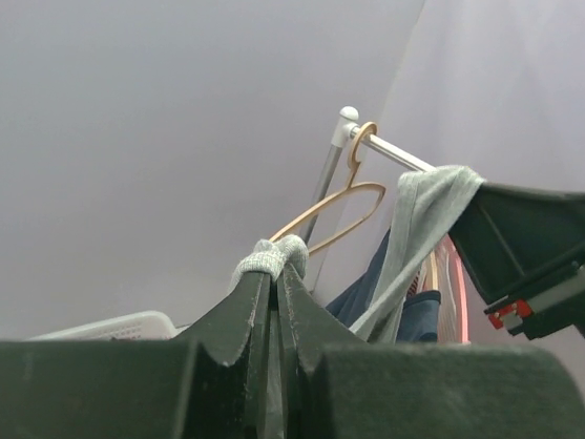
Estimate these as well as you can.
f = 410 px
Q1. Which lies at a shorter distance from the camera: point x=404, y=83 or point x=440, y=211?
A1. point x=440, y=211

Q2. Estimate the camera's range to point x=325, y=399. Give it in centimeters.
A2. 3.5cm

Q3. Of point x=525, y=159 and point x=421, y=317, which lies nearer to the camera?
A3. point x=421, y=317

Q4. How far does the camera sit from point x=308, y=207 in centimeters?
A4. 100.6cm

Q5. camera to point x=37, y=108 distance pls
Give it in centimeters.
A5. 56.3cm

